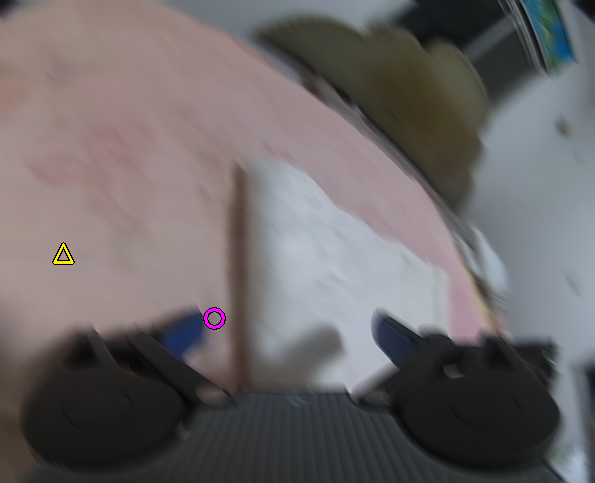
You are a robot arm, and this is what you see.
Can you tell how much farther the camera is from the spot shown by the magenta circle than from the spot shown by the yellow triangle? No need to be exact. 2 inches
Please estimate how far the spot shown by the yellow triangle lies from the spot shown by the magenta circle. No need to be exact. 3 inches
